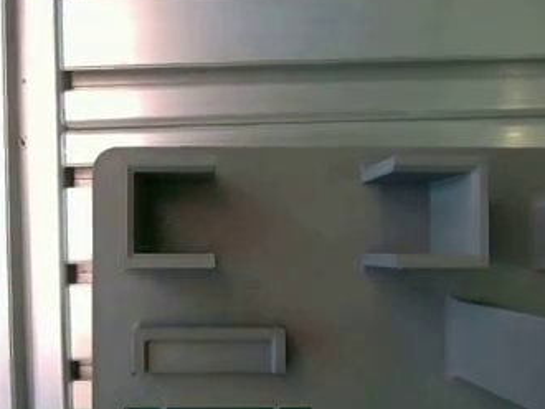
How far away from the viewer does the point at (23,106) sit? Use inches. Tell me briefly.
Maybe 10.2 inches.
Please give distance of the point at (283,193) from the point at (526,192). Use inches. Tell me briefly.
Roughly 3.8 inches.
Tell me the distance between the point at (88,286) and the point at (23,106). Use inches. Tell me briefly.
roughly 3.1 inches
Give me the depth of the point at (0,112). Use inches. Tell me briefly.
It's 10.1 inches away.
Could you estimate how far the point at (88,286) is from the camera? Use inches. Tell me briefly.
Around 10.2 inches.
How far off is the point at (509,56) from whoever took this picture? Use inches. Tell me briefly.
That's 11.3 inches.
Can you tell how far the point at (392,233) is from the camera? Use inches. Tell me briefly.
Its depth is about 10.6 inches.
